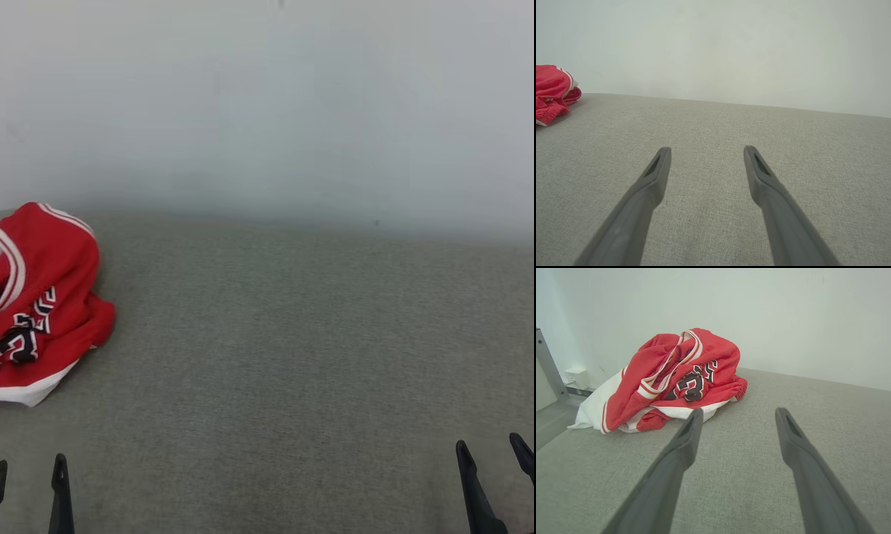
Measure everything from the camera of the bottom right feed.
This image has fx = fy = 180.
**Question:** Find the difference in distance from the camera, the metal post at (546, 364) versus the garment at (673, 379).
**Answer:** ~18.7 inches

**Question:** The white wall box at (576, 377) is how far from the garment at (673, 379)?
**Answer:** ~32.4 inches

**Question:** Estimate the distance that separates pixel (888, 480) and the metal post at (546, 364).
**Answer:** ~42.1 inches

